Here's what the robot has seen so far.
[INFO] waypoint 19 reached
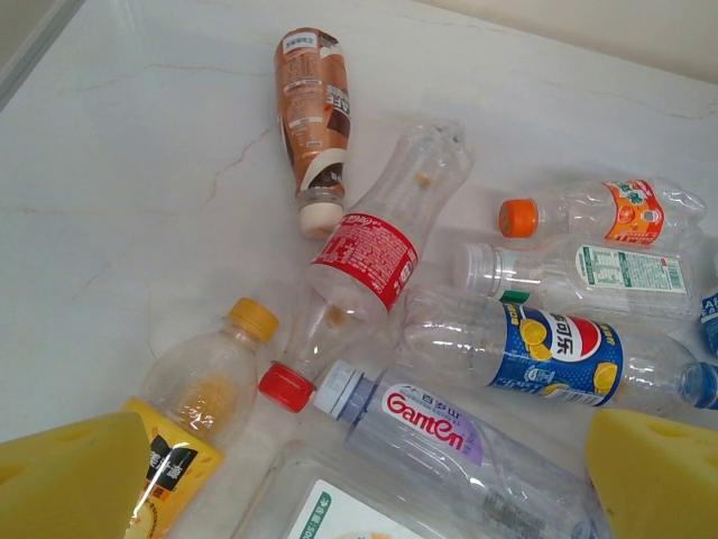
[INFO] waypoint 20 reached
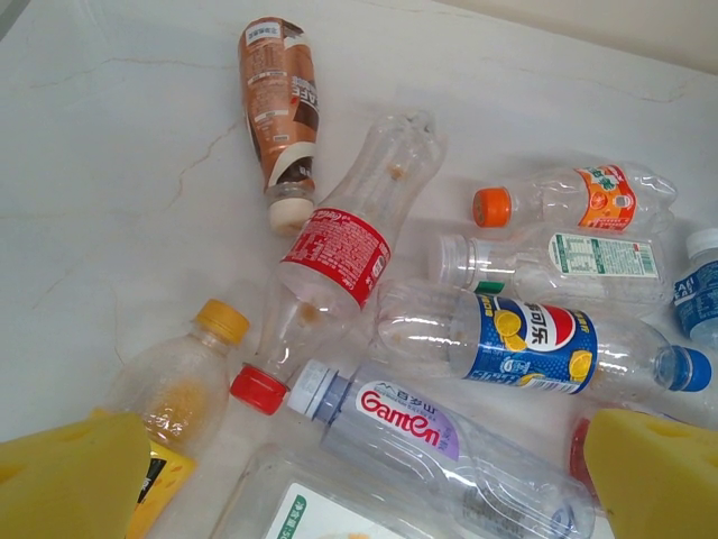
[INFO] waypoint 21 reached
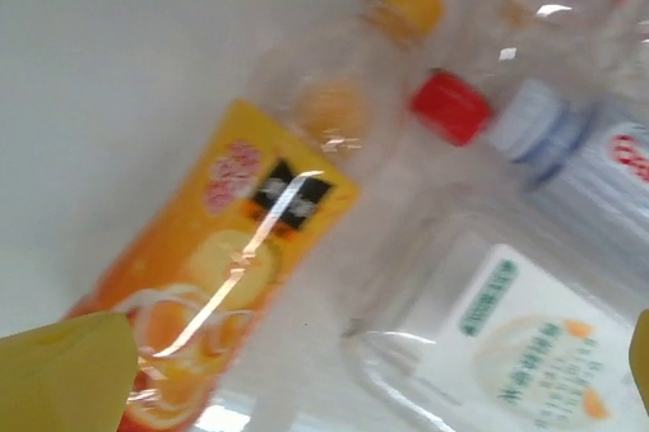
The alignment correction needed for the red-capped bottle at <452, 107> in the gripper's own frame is 28 millimetres to the right and 2 millimetres up.
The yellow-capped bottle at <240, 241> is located 91 millimetres from the end effector's fingertips.
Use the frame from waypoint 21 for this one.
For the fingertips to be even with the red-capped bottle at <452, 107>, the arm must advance 115 millimetres.
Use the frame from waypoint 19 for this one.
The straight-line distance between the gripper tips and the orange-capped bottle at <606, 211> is 305 millimetres.
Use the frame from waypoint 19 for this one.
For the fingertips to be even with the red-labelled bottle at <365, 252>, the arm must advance 182 millimetres.
